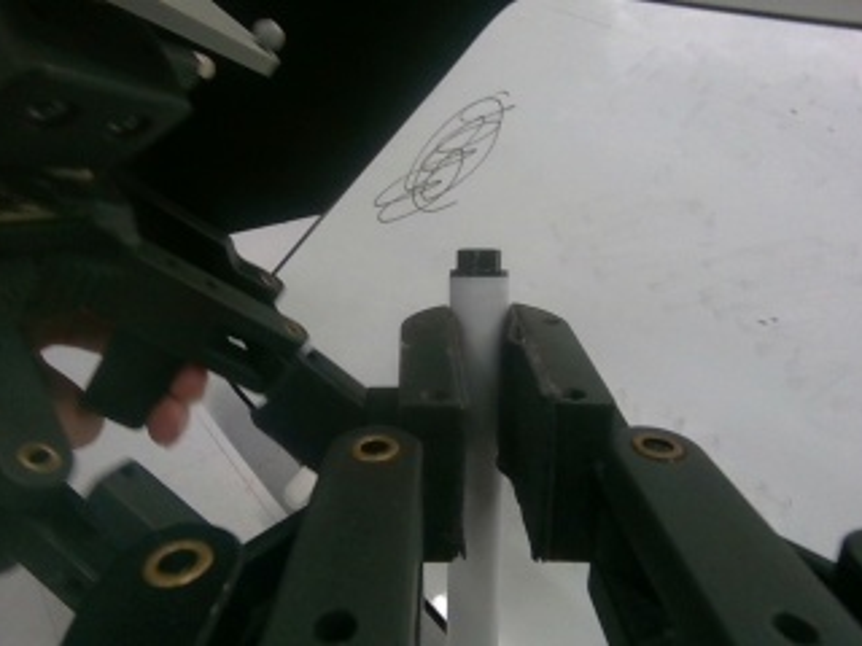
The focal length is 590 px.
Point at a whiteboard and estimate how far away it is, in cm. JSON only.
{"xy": [720, 170], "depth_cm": 24.5}
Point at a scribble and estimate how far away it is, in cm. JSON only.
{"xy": [459, 149], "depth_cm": 31.9}
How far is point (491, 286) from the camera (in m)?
0.105
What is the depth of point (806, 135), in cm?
23.5
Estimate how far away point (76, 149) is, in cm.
11.9
